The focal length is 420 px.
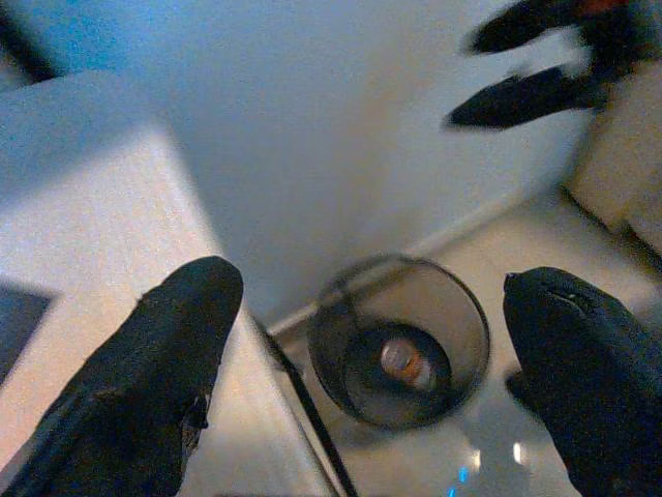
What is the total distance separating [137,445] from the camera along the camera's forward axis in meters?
0.06

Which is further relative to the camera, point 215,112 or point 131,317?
point 215,112

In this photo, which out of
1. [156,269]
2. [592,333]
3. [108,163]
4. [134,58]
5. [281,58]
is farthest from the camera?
[281,58]

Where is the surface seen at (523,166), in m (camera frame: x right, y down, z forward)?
(0.384, -0.166, 0.852)

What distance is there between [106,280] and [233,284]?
0.294 ft

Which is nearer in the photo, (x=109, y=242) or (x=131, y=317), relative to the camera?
(x=131, y=317)

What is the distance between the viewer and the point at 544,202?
0.99 meters

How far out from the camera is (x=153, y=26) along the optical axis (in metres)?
0.32

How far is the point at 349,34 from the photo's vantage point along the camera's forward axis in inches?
16.67

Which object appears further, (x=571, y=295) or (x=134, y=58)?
(x=134, y=58)

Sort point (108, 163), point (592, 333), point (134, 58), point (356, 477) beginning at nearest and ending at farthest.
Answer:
1. point (592, 333)
2. point (108, 163)
3. point (134, 58)
4. point (356, 477)

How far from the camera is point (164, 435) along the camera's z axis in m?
0.07

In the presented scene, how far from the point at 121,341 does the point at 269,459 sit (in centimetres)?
6.9

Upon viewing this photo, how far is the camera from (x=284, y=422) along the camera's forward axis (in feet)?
0.40

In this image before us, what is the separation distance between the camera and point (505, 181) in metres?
0.86

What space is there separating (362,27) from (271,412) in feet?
1.34

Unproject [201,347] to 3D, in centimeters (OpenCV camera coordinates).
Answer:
(-2.4, 1.8, 7.8)

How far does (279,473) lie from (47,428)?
0.243ft

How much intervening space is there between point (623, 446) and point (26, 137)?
27.1cm

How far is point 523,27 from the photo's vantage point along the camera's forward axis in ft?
0.92

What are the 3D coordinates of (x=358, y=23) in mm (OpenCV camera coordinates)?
(24, -224, 420)

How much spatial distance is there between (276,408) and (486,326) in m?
0.55

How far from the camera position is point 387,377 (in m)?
0.80
